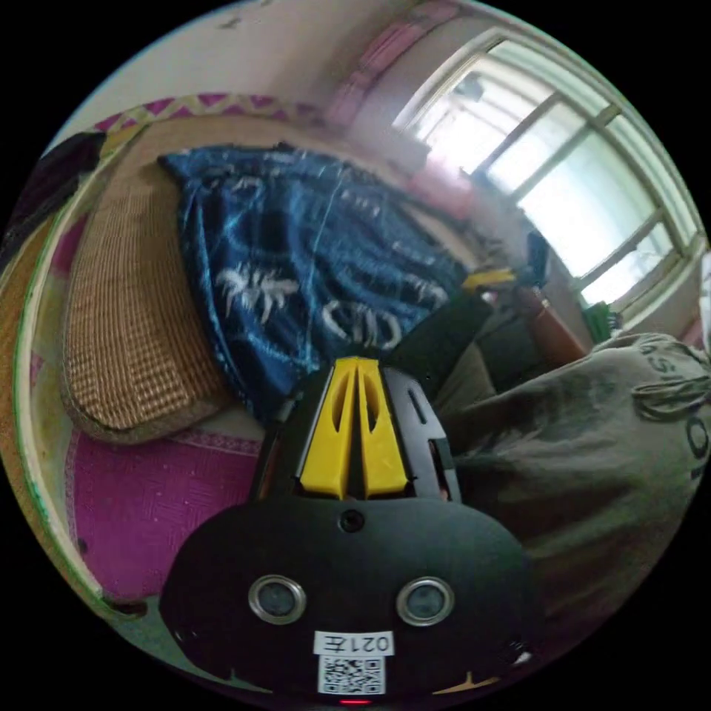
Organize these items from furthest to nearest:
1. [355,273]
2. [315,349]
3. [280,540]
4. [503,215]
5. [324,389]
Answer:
[503,215] > [355,273] > [315,349] > [324,389] > [280,540]

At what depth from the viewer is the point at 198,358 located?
0.414 ft

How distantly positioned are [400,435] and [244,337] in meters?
0.127

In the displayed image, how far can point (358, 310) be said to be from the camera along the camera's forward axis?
223mm

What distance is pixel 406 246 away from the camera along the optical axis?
1.202ft

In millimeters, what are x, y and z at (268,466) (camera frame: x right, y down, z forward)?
(-33, 37, 66)

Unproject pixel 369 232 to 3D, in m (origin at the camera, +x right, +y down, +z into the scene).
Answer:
(0.018, -0.228, 0.327)

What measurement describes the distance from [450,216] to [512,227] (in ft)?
1.583

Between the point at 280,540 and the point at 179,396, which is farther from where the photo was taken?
the point at 179,396

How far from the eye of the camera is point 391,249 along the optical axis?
33.3cm

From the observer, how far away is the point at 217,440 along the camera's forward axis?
12.0 centimetres

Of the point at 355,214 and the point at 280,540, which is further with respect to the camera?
the point at 355,214

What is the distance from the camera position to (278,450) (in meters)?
0.071

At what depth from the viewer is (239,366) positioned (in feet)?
0.435

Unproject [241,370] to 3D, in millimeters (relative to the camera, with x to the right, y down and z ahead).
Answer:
(-82, 5, 132)

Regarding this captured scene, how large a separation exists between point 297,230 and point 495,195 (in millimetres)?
1413

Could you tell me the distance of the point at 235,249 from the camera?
17.7 cm

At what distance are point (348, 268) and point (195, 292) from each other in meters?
0.178

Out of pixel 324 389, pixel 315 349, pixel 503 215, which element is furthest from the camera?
pixel 503 215

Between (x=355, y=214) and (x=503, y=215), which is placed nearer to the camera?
(x=355, y=214)

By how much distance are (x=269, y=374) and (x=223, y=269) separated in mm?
115

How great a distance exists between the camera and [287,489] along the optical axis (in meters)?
0.058

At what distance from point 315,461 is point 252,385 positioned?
8.8 centimetres
